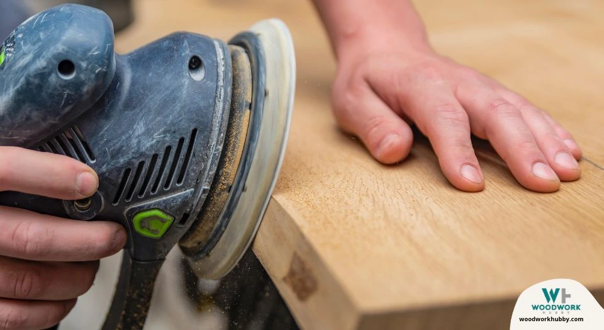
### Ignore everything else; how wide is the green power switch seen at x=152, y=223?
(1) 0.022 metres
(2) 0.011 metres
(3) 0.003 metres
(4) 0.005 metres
1

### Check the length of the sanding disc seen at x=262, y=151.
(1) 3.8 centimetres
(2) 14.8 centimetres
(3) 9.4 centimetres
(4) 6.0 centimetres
2

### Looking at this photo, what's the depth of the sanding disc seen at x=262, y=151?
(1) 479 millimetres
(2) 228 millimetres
1

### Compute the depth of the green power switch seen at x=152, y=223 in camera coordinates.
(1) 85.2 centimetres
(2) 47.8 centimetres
2

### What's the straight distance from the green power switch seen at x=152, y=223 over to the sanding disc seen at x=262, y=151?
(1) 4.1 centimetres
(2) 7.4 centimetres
2

